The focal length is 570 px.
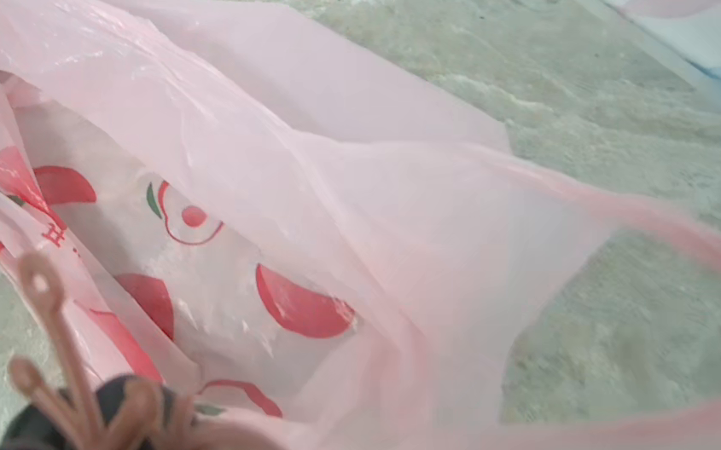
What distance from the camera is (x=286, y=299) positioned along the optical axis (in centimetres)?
36.3

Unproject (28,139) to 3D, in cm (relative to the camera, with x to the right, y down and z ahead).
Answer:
(-21.7, -5.3, 33.9)

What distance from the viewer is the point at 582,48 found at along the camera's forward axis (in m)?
0.487

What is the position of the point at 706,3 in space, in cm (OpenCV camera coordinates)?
(21.8, -14.5, 50.1)

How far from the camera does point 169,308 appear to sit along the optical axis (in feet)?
1.111

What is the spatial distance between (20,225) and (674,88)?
448 mm

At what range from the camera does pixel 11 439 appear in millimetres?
68

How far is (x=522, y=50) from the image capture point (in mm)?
474

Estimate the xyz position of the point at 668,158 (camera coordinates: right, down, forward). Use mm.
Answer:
(184, -43, 475)

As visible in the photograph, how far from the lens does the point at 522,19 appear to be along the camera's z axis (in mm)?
484

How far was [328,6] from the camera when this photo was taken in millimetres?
441

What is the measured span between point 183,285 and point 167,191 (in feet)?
0.195

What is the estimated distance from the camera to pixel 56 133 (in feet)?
1.137

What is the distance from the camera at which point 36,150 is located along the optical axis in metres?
0.339
